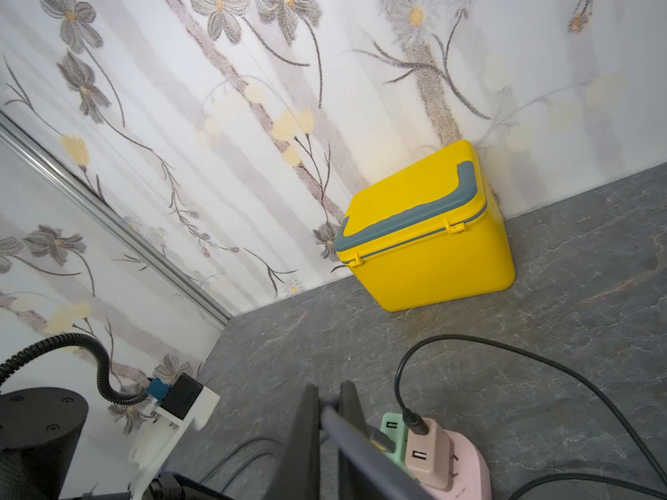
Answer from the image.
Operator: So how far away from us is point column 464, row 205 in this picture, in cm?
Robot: It's about 32 centimeters away.
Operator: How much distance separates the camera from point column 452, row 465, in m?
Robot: Roughly 0.27 meters from the viewpoint.
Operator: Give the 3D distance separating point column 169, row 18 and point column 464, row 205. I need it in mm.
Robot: About 546 millimeters, straight-line.
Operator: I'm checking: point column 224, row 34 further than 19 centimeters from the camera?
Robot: Yes
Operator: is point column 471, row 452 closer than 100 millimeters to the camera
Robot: No
